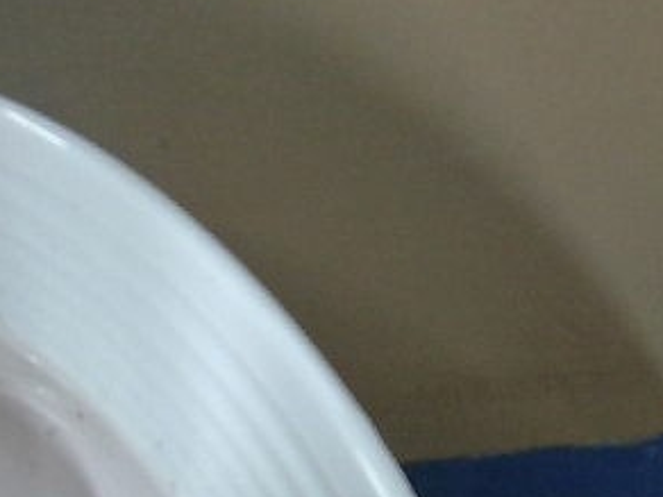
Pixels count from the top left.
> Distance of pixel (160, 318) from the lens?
Approx. 12.6 cm.
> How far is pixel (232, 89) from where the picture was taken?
Approx. 15.6 cm.
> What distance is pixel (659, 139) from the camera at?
Approx. 13.4 cm.
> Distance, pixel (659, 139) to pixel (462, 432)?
Approx. 4.5 cm.
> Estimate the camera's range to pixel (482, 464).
Approx. 14.4 cm.
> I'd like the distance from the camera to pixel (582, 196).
Approx. 13.8 cm.
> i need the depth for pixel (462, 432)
Approx. 14.5 cm.
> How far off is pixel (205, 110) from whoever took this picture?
Approx. 15.8 cm.
